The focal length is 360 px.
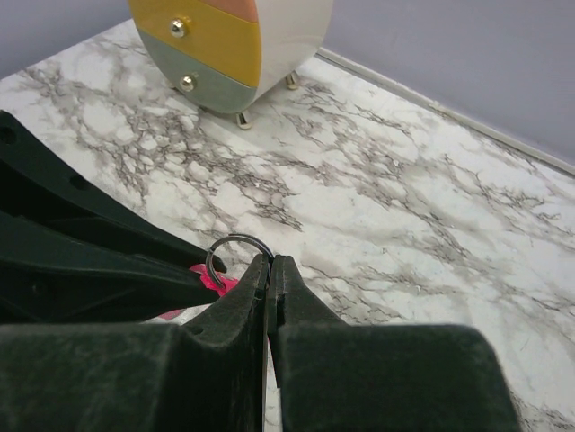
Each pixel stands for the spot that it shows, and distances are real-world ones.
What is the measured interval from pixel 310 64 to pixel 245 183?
0.30 m

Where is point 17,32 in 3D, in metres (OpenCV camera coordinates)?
(-0.455, -0.309, 0.587)

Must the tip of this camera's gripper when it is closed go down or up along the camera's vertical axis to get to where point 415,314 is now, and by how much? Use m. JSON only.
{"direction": "down", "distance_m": 0.088}

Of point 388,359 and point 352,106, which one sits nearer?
point 388,359

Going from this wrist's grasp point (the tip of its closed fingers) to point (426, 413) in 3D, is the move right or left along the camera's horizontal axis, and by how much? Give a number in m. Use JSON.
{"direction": "right", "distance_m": 0.019}

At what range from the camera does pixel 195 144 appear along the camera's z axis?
51.1 centimetres

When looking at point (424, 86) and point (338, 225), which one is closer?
point (338, 225)

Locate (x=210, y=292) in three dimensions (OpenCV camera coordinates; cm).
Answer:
(-3.7, 3.5, 16.7)

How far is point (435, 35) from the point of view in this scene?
547mm

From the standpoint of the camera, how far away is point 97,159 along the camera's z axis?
19.03 inches

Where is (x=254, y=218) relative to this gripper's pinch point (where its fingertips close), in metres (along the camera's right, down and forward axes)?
(-0.037, -0.018, 0.297)

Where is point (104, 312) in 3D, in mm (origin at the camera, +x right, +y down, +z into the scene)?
(-92, 47, 176)

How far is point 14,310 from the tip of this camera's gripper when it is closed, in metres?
0.12

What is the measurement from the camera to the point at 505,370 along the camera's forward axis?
14.20 inches

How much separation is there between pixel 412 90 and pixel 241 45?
351 mm

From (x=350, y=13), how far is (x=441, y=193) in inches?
13.94

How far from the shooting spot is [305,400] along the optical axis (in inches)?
1.24

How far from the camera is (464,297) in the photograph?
1.324ft

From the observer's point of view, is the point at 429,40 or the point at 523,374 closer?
the point at 523,374

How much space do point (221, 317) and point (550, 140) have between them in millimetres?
642

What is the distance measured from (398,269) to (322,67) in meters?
0.41

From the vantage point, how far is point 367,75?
25.04 inches

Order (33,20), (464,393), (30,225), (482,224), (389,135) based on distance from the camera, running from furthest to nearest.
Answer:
(33,20) > (389,135) > (482,224) > (30,225) > (464,393)

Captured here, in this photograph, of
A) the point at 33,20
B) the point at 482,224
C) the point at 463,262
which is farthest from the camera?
the point at 33,20

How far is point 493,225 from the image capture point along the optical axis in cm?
46.3

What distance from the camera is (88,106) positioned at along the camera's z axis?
54.3 cm

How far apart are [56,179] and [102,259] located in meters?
0.04
